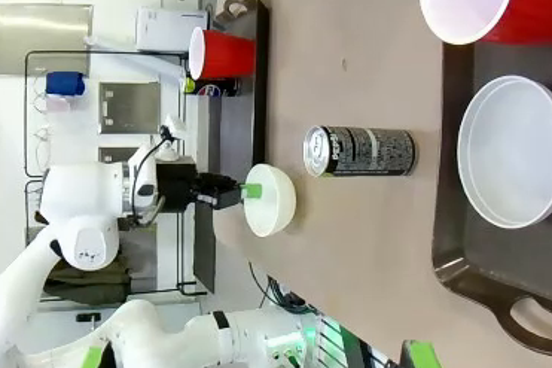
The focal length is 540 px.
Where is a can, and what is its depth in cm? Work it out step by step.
Pixel: (335, 151)
Opposite edges: (360, 128), (360, 175)
Apparent size = 175 - 128 = 47 px
Actual size: about 4.7 cm
Depth = focal length * actual size / apparent size = 540 * 4.7 / 47 = 54.0 cm
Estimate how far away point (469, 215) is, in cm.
48.3
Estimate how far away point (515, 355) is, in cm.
42.9
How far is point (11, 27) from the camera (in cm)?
407.7
